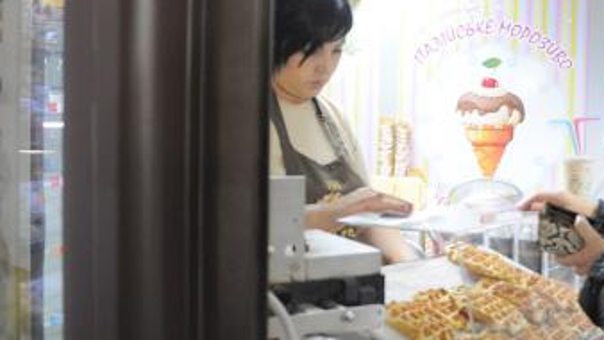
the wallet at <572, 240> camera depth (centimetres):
246
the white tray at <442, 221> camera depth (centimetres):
253
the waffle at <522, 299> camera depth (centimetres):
269
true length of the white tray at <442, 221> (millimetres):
336
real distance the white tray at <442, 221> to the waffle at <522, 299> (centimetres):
26
